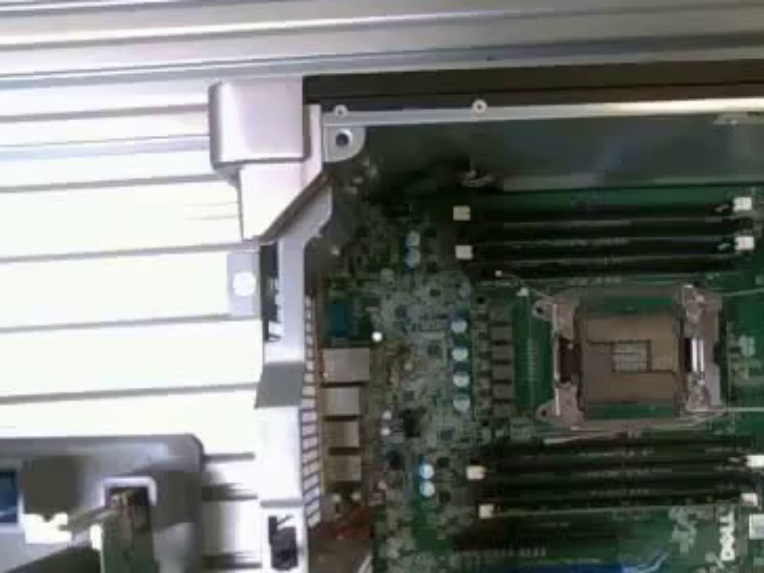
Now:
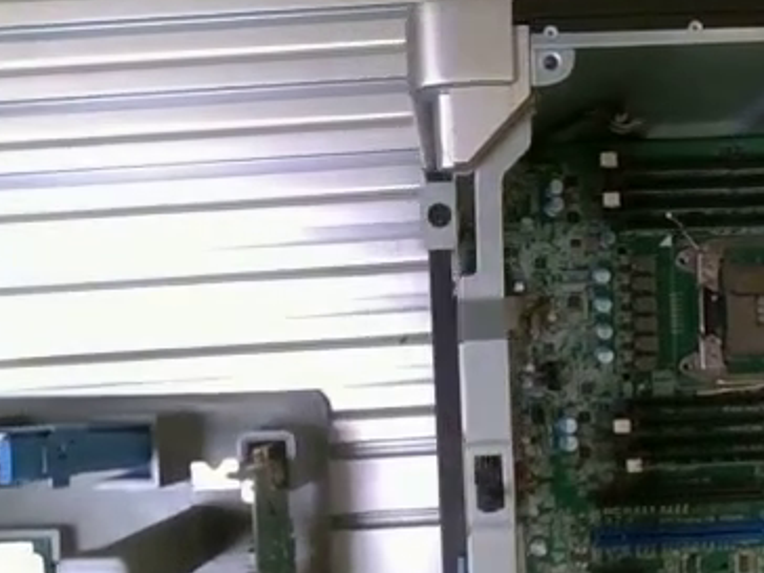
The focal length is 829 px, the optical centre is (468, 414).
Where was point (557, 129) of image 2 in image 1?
[409, 183]
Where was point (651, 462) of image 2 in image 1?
[503, 508]
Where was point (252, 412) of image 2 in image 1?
[126, 456]
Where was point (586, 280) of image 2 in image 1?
[445, 329]
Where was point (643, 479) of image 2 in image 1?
[500, 524]
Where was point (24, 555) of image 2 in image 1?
out of view
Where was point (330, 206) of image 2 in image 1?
[202, 256]
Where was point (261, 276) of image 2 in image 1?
[135, 323]
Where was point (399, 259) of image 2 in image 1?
hidden
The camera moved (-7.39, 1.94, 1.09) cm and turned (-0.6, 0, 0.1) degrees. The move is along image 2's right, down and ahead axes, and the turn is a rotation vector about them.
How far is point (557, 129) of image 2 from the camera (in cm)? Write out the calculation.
In image 1: (409, 183)
Lens distortion: small
Corrected for the turn = (409, 183) rotated by (0.6, 0, -0.1) degrees = (408, 174)
Shift in x = 408 - 557 = -149 px
Pixels from centre = 408 - 468 = -60 px
Depth = (focal length * move right - pixels from centre * move ahead) / shift = (829 * (-7.39) - (-60) * 1.09) / (-149) = (-6126.31 - (-65.4)) / (-149) = -6060.91 / (-149) = 40.7 cm
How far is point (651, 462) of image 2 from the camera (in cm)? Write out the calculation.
In image 1: (503, 508)
Lens distortion: small
Corrected for the turn = (503, 508) rotated by (0.6, 0, -0.1) degrees = (503, 499)
Shift in x = 503 - 651 = -148 px
Pixels from centre = 503 - 468 = 35 px
Depth = (focal length * move right - pixels from centre * move ahead) / shift = (829 * (-7.39) - 35 * 1.09) / (-148) = (-6126.31 - 38.15) / (-148) = -6164.46 / (-148) = 41.7 cm
